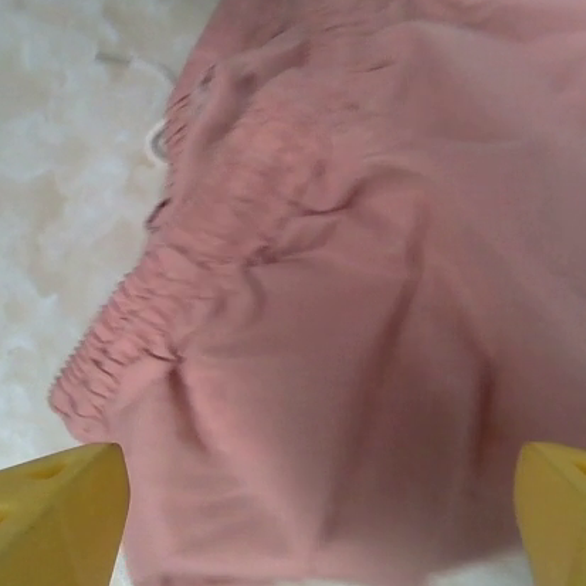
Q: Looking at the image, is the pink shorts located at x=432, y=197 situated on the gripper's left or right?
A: Right for the pink shorts located at x=432, y=197.
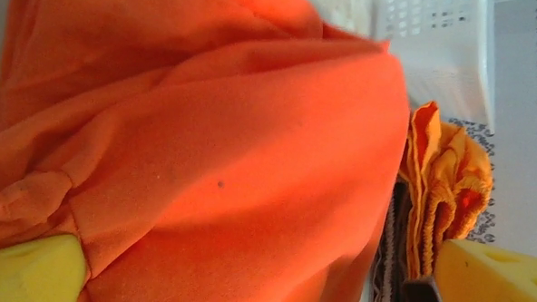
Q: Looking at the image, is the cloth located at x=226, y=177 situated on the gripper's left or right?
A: Left for the cloth located at x=226, y=177.
